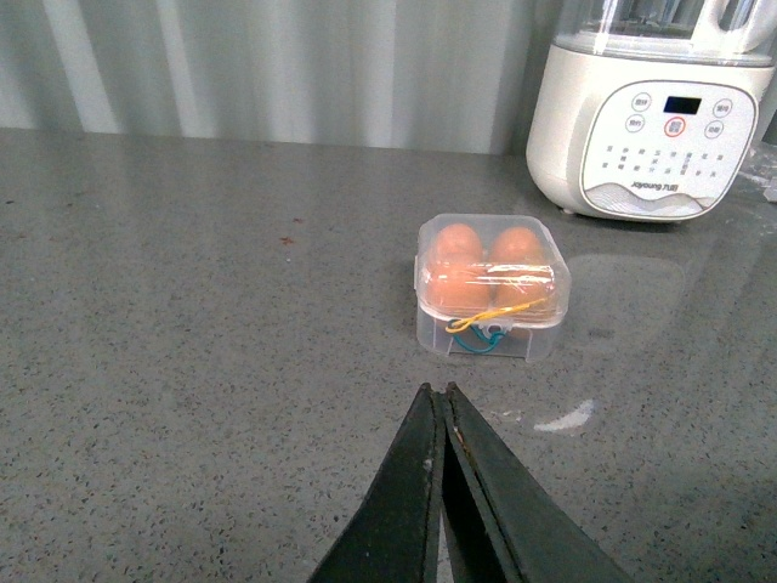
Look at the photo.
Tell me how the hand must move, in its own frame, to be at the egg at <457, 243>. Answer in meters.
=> 0.04 m right, then 0.07 m down, then 0.24 m forward
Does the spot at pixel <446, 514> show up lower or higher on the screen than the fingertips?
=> lower
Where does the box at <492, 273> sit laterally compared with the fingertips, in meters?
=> 0.06 m right
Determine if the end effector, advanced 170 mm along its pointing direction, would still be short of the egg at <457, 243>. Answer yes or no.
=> yes
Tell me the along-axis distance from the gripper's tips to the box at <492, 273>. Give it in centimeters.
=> 19 cm
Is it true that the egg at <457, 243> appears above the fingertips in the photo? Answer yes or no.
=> yes
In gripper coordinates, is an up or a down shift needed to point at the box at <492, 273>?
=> down
